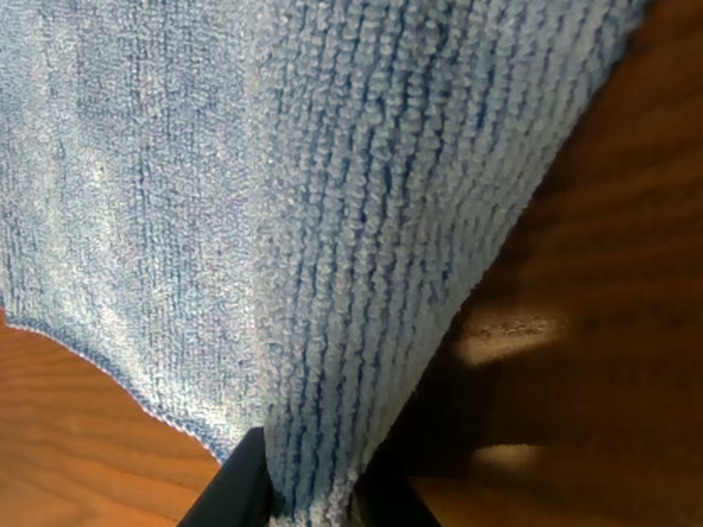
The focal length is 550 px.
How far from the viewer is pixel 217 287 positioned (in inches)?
4.06

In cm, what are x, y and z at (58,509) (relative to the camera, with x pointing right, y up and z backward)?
(-11.5, -9.7, -20.5)

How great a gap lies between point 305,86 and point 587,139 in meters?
0.034

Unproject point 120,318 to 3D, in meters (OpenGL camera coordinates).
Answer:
(-0.055, -0.013, -0.127)

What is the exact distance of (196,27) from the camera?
0.089 metres

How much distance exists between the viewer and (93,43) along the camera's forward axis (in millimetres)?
106

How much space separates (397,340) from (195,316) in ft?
0.171

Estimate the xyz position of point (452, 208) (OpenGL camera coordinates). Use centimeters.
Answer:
(1.2, 0.7, -6.8)

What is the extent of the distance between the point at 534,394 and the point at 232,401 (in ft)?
0.196

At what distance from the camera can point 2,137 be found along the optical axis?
14.1 cm

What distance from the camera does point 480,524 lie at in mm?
84

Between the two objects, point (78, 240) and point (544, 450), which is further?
point (78, 240)

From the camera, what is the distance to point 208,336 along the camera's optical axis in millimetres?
108

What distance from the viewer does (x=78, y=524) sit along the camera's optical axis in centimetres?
19.4

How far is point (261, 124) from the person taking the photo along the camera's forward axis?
0.076 metres

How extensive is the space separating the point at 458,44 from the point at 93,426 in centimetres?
15.5

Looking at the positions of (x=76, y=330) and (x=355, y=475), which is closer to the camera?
(x=355, y=475)

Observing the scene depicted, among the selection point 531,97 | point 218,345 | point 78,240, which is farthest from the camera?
point 78,240

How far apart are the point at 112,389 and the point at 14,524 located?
0.172 m

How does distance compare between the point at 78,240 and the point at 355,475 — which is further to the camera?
the point at 78,240

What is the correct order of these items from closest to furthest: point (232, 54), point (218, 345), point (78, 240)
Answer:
point (232, 54)
point (218, 345)
point (78, 240)

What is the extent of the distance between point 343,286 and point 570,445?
36 millimetres

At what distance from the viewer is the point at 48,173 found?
0.434 feet
